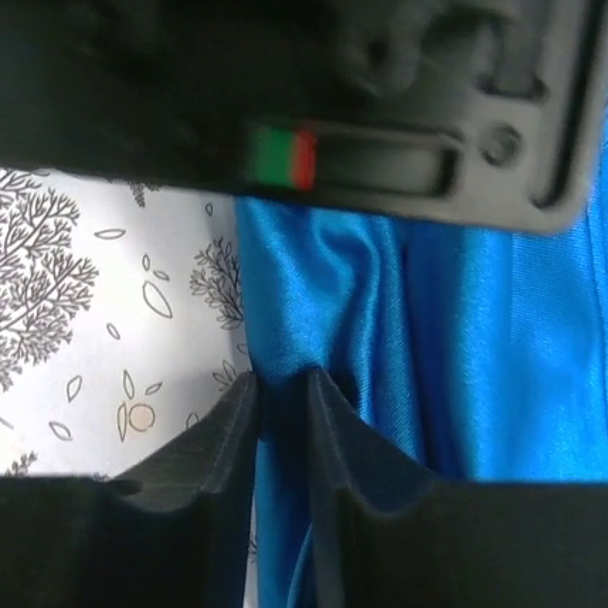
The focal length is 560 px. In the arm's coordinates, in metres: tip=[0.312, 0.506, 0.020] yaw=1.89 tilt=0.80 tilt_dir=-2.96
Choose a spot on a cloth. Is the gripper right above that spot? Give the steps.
Cloth: at (571, 356)
Where the gripper would land: (281, 384)
Gap right in the image: about 0.086 m
Gap up in the image: about 0.005 m
Image right, in the arm's axes = (cos(yaw), sin(yaw)) = (cos(1.89), sin(1.89)) = (-0.314, 0.949)
Image up, in the arm's axes = (-sin(yaw), cos(yaw)) = (-0.949, -0.314)
Move = gap right * image right + gap up * image up = 0.086 * (-0.314, 0.949) + 0.005 * (-0.949, -0.314) = (-0.032, 0.080) m
New position = tip + move = (0.312, 0.506) + (-0.032, 0.080) = (0.280, 0.586) m
Distance to move = sqrt((-0.032)^2 + 0.080^2) = 0.086 m
Lined up (within 0.02 m)? 0.086 >= 0.02, so no
